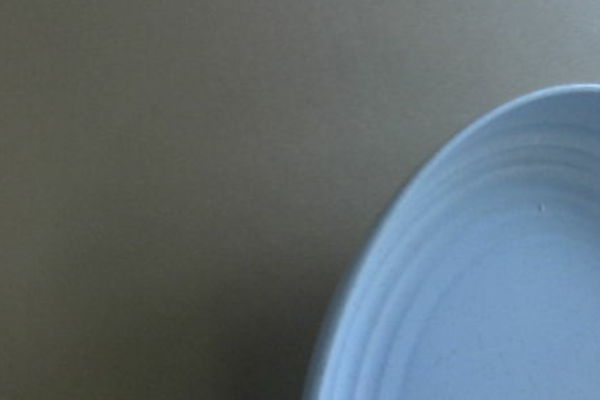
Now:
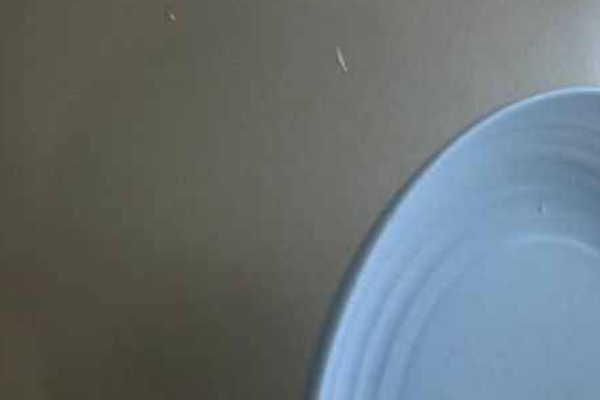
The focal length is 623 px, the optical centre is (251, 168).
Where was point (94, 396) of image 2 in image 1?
hidden
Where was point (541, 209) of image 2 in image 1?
moved
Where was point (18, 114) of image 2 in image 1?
hidden
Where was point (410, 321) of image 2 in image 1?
moved
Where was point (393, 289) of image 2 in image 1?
moved
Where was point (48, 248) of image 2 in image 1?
hidden
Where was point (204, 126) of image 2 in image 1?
hidden
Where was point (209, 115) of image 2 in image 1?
hidden
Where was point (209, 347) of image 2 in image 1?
hidden
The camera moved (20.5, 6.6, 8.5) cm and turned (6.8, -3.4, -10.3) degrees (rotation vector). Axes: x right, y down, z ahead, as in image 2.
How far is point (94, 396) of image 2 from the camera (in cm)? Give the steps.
In image 1: hidden, so can't triangulate
Depth: about 21.8 cm
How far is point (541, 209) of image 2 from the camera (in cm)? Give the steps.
In image 1: it moved, so can't triangulate
Depth: about 19.2 cm
